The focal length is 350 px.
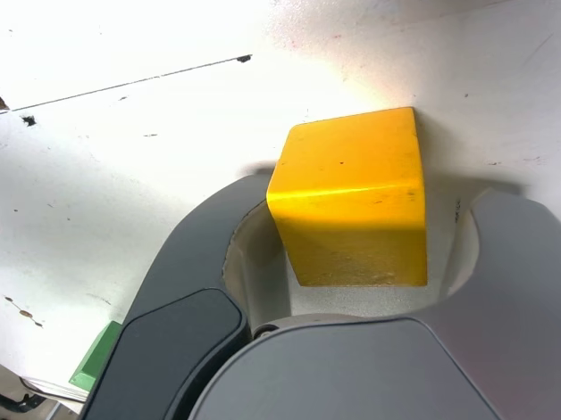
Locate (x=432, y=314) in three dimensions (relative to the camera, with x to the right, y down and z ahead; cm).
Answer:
(2.7, 1.8, 6.1)

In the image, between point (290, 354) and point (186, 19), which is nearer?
point (290, 354)

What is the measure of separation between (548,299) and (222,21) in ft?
0.351

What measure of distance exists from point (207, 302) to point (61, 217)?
15.7 centimetres

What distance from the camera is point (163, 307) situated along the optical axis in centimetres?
7.3

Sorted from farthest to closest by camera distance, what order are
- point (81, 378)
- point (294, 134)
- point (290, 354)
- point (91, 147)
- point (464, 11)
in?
point (81, 378), point (91, 147), point (294, 134), point (464, 11), point (290, 354)

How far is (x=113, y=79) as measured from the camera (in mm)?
125

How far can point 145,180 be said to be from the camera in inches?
6.15

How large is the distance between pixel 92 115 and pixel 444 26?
128 millimetres

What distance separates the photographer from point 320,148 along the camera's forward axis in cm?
10.3

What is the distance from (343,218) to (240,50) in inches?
2.45

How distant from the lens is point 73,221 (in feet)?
0.620

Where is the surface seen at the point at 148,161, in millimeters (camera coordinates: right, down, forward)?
(-56, -21, 148)

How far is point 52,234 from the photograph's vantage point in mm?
202

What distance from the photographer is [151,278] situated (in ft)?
0.265

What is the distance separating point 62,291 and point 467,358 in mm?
271

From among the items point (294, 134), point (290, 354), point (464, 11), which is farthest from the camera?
point (294, 134)

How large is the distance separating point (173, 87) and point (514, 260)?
4.47 inches

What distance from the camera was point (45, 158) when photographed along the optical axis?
160 millimetres

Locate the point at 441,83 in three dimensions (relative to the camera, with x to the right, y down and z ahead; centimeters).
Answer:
(4.8, -3.8, 10.3)

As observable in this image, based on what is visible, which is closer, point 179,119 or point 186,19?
point 186,19

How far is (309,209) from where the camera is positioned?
0.304ft

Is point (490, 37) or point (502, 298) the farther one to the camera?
point (490, 37)
